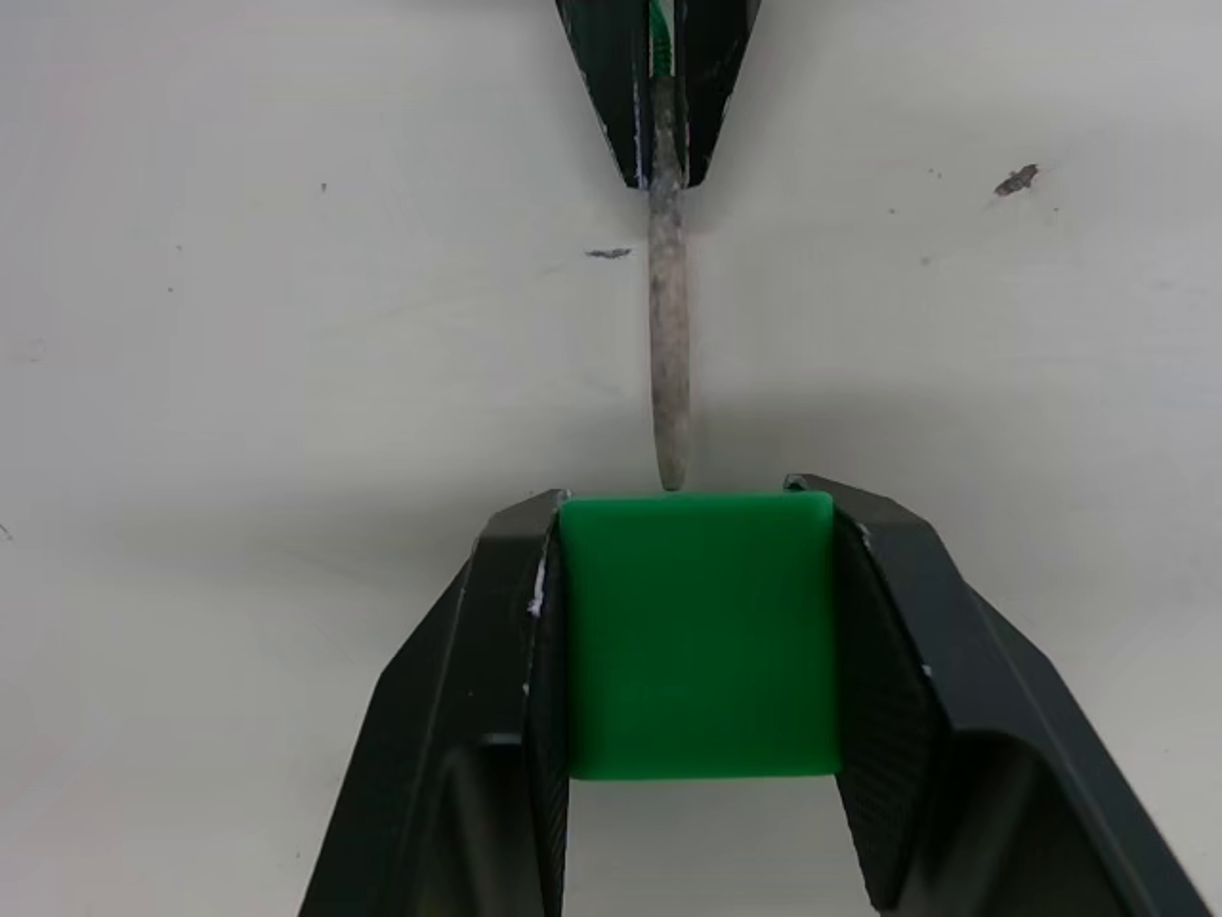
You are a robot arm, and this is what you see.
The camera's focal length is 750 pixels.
Edge to edge, how wide is the dark green cube? A rough figure will do. Use a full sentence.
Answer:
The dark green cube is roughly 3 cm across.
